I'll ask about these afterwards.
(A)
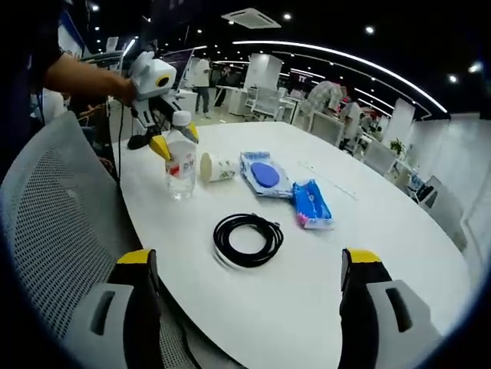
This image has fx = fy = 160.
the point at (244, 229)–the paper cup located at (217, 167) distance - 15 centimeters
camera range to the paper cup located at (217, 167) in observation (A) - 36 centimeters
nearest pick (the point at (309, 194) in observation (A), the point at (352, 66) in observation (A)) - the point at (309, 194) in observation (A)
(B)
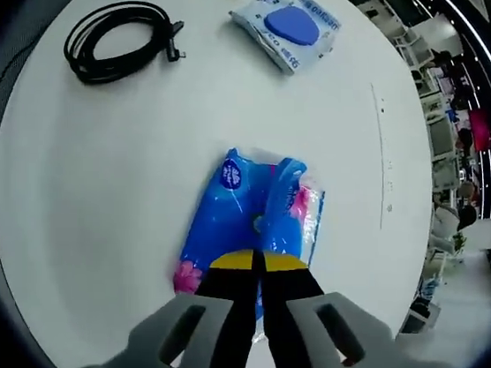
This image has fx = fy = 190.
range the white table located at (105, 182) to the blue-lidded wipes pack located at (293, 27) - 28 centimeters
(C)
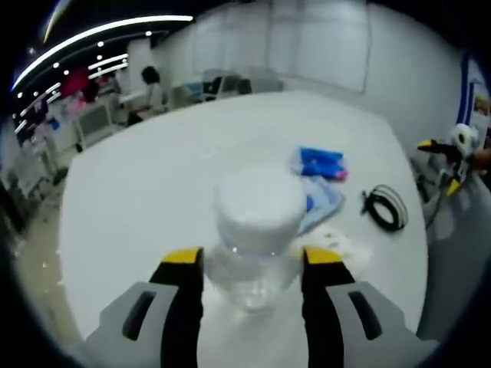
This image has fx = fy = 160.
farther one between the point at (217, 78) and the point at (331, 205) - the point at (217, 78)
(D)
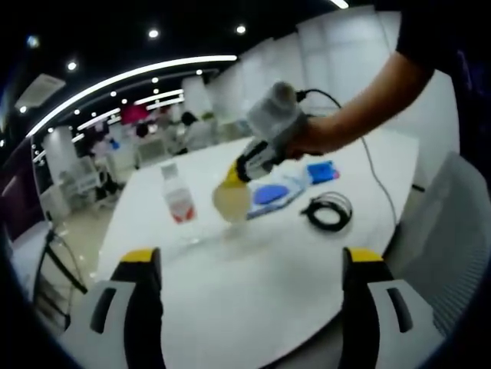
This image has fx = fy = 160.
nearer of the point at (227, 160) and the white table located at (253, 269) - the white table located at (253, 269)
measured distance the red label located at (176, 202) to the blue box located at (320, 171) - 44 centimeters
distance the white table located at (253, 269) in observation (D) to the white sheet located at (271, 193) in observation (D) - 24 centimeters
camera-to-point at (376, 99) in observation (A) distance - 399 centimeters
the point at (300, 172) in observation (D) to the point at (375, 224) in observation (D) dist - 35 centimeters
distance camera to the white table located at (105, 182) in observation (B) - 11 centimeters
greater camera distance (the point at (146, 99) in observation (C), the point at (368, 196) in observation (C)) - the point at (146, 99) in observation (C)
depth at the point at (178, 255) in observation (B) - 13 centimeters
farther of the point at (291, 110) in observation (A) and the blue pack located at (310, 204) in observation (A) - the point at (291, 110) in observation (A)
